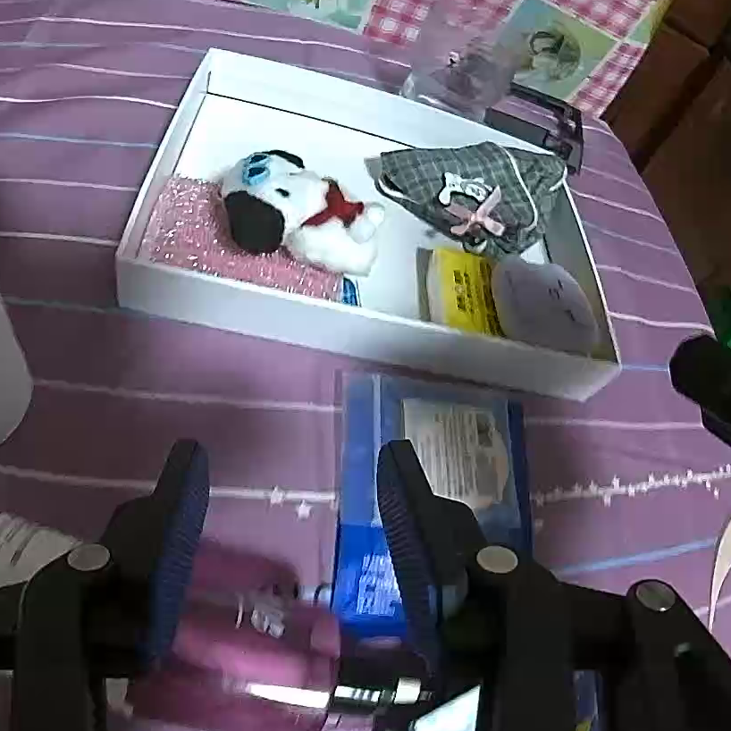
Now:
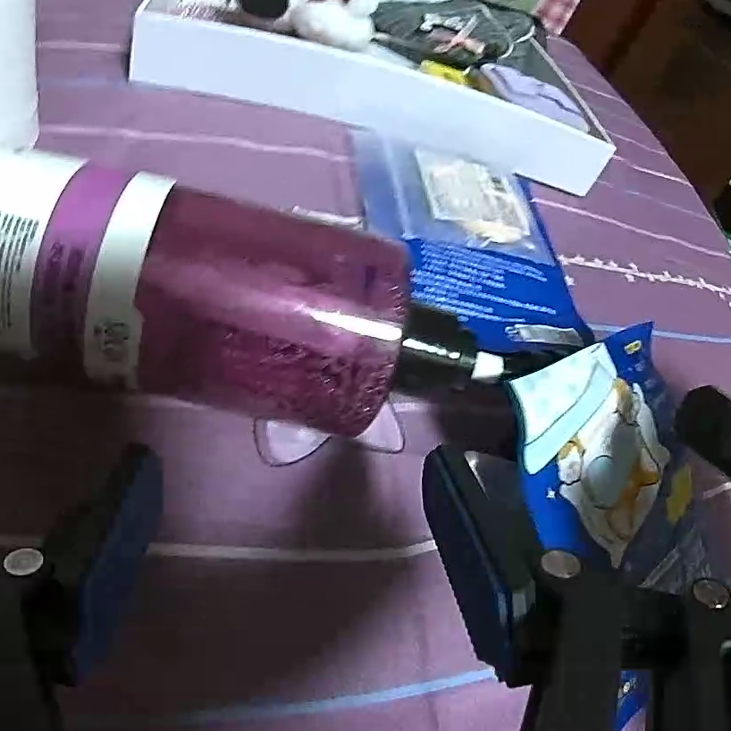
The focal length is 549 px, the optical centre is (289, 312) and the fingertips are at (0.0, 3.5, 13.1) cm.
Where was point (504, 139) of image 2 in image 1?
[501, 366]
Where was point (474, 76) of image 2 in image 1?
[489, 262]
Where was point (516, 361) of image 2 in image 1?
[431, 687]
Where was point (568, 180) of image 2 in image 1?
[568, 391]
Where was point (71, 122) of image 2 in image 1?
[63, 376]
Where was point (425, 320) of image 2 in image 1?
[355, 669]
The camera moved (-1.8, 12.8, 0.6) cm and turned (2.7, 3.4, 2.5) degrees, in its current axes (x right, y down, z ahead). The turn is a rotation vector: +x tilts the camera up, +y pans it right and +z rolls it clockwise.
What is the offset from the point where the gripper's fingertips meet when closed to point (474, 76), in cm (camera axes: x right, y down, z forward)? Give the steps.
In image 1: (489, 262)
Lens distortion: too large to triangulate
Estimated depth ≈ 29.8 cm
Right of the camera ≈ 11.2 cm
Down from the camera ≈ -14.3 cm
From the fingertips = (right, down, depth) − fingertips = (11.2, -14.3, 29.8) − (0.0, 3.5, 13.1) = (11.2, -17.8, 16.7) cm
Between the fingers? no
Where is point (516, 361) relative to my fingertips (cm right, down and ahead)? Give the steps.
In image 1: (431, 687)
Lens distortion: too large to triangulate
Estimated depth ≈ 15.2 cm
Right of the camera ≈ 6.7 cm
Down from the camera ≈ 1.4 cm
From the fingertips = (right, down, depth) − fingertips = (6.7, 1.4, 15.2) − (0.0, 3.5, 13.1) = (6.7, -2.1, 2.1) cm
Between the fingers? no
